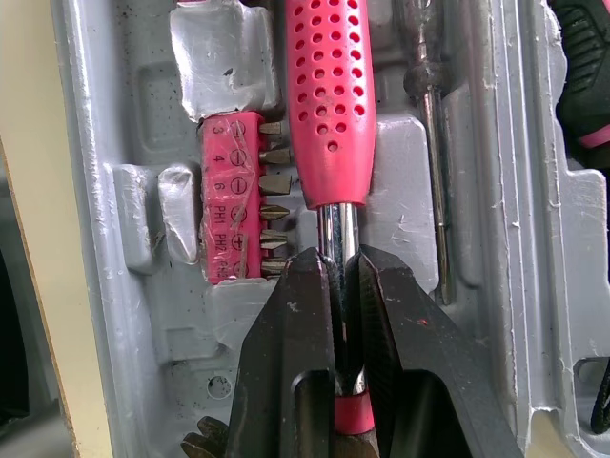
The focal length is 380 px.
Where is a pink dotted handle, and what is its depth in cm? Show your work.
Pixel: (331, 91)
Opposite edges: (289, 104), (374, 100)
Apparent size = √((374 − 289)² + (104 − 100)²) = 85 px
Real size ≈ 2.1 cm
Distance = focal length × real size / apparent size = 380 × 2.1 / 85 = 9.4 cm
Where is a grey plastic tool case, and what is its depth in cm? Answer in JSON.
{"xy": [528, 233], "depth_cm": 9.2}
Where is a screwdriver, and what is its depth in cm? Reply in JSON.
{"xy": [420, 16], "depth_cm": 9.9}
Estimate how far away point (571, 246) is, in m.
0.094
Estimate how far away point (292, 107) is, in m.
0.093
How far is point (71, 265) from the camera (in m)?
0.126
